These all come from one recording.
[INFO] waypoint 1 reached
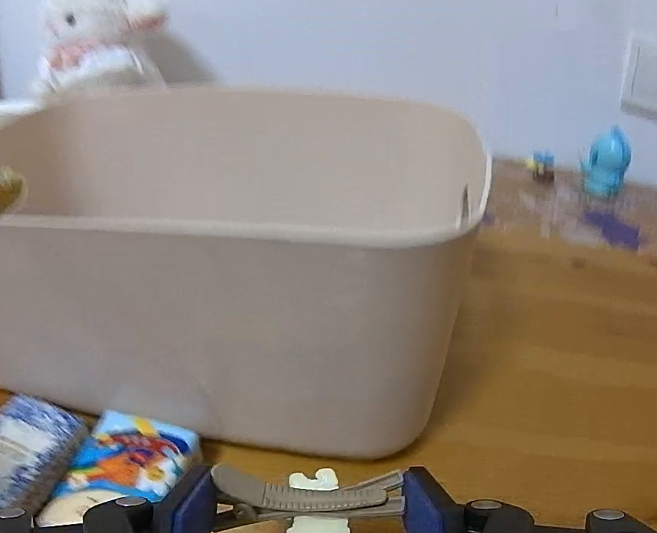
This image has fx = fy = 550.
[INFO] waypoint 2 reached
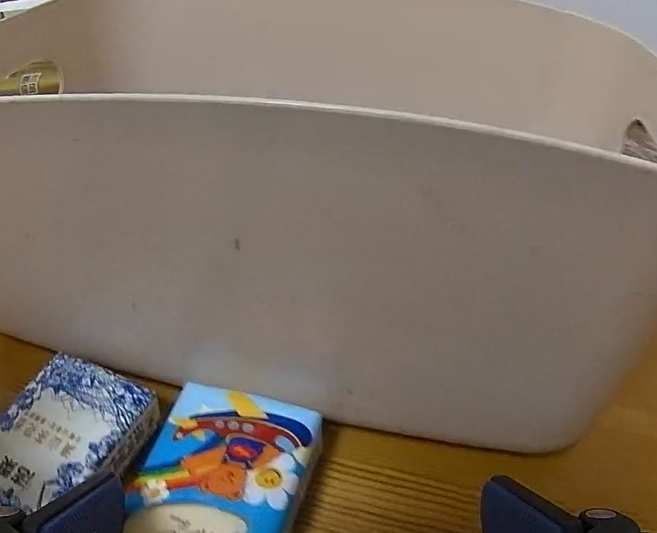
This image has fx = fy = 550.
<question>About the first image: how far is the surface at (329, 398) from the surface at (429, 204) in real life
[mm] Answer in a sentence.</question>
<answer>The estimated distance from the surface at (329, 398) to the surface at (429, 204) is 178 mm.</answer>
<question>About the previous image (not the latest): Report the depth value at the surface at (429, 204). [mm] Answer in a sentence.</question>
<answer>Relative to the camera, the surface at (429, 204) sits at a depth of 350 mm.</answer>
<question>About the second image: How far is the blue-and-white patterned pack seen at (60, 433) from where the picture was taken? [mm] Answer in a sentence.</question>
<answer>The blue-and-white patterned pack seen at (60, 433) lies at roughly 156 mm from the camera.</answer>
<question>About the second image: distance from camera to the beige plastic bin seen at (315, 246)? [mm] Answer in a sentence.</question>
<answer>The range from the camera to the beige plastic bin seen at (315, 246) is 129 mm.</answer>
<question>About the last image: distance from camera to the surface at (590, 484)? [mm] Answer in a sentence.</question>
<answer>In camera coordinates, the surface at (590, 484) has a depth of 172 mm.</answer>
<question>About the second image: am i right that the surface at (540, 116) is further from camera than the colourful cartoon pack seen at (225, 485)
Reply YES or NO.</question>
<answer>YES.</answer>
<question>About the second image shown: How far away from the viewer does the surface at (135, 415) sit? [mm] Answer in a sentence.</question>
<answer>In camera coordinates, the surface at (135, 415) has a depth of 166 mm.</answer>
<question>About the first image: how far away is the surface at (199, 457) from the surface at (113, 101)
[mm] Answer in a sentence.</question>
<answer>A straight line from the surface at (113, 101) to the surface at (199, 457) would be 265 mm long.</answer>
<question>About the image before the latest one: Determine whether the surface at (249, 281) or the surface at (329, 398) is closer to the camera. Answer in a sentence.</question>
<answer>In the depth comparison of the surface at (249, 281) and the surface at (329, 398), the closer one is the surface at (249, 281).</answer>
